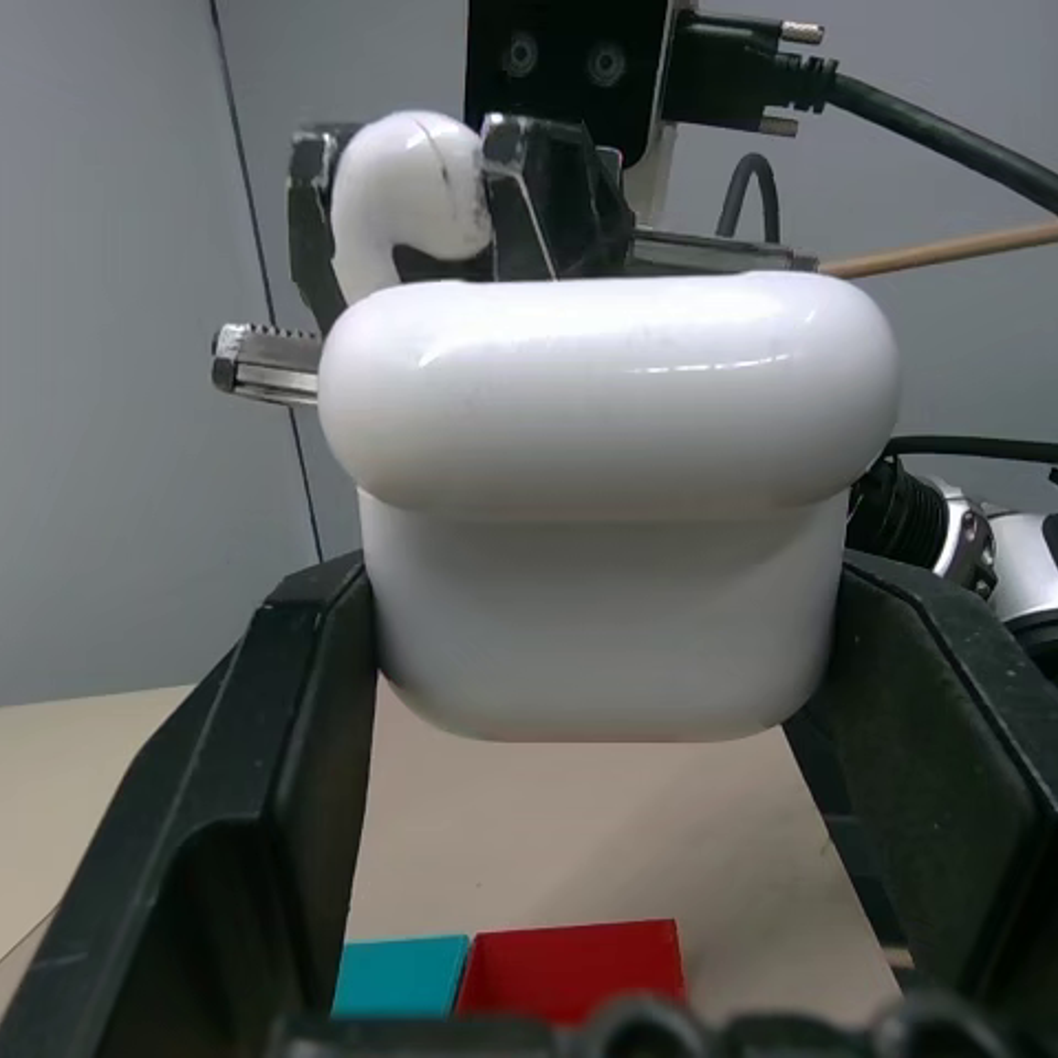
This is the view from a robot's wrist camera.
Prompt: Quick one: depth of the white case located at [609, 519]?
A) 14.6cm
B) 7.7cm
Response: B) 7.7cm

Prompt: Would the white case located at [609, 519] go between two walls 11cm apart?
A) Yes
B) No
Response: A) Yes

